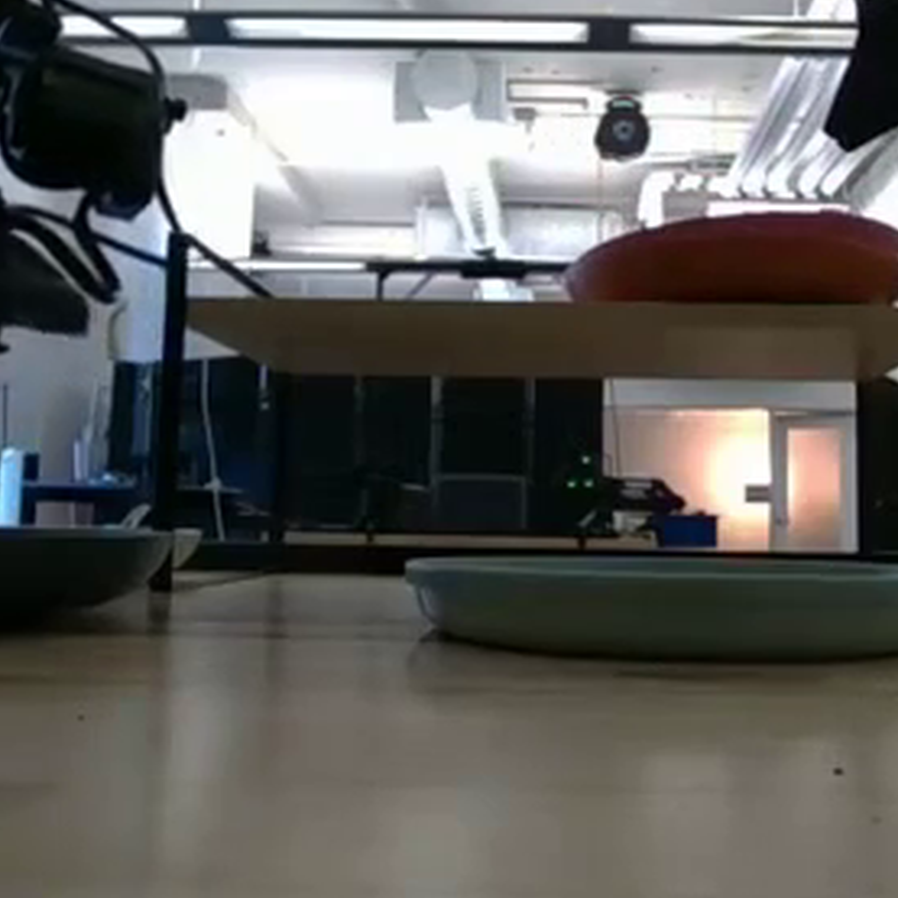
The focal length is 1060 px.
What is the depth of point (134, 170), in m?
0.54
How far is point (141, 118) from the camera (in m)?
0.54
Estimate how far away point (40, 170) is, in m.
0.52
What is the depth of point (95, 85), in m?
0.53
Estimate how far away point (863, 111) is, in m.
0.61
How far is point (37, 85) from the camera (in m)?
0.52
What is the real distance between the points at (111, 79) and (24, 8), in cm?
5.6
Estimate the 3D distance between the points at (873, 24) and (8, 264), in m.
0.47
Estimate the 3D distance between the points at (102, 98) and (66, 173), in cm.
4.1
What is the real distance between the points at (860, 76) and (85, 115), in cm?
41.8
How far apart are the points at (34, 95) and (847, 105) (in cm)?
43.7
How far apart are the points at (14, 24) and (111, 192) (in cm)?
8.8
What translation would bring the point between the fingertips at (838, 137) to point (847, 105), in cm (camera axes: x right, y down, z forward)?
0.0, -1.3, -2.1
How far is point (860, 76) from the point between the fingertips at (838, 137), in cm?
4.0
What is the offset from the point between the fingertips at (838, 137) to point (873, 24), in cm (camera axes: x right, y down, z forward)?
1.0, -5.4, -3.8
